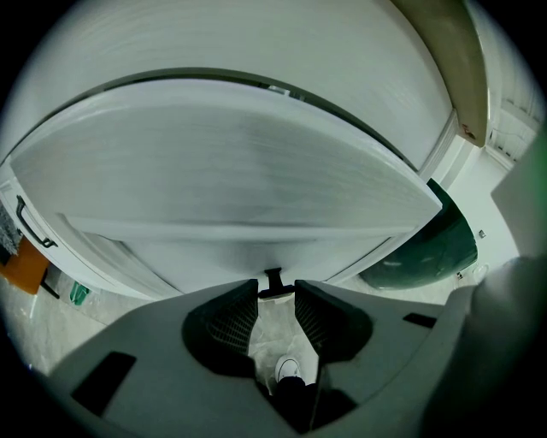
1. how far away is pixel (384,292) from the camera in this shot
611 millimeters
